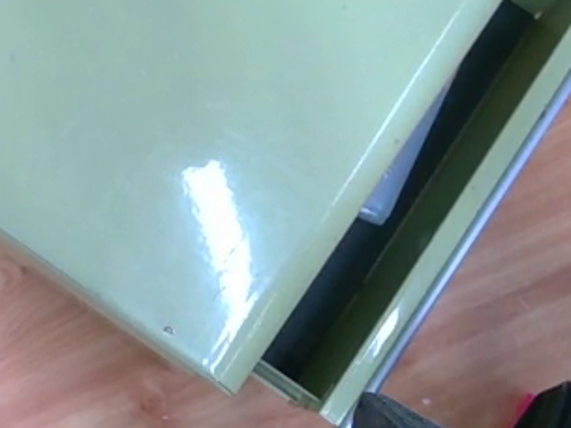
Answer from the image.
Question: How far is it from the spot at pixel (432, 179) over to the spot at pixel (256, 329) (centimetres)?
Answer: 19.7 cm

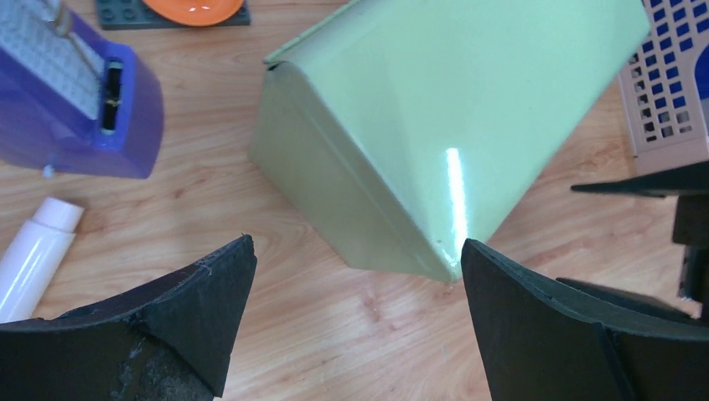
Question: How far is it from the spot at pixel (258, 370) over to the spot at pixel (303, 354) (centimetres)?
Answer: 4.2 cm

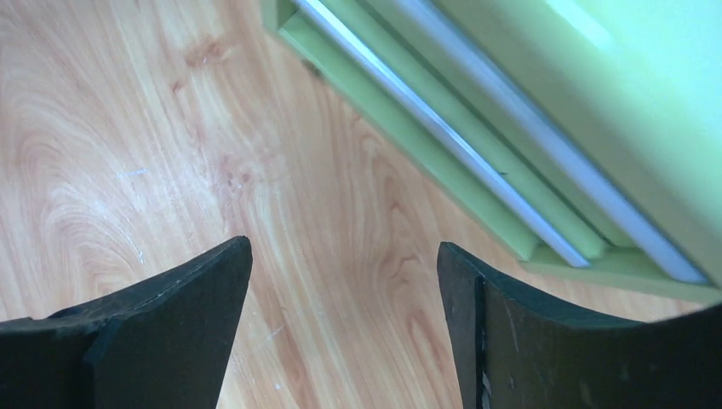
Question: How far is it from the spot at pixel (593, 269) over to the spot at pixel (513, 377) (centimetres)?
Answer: 18.0 cm

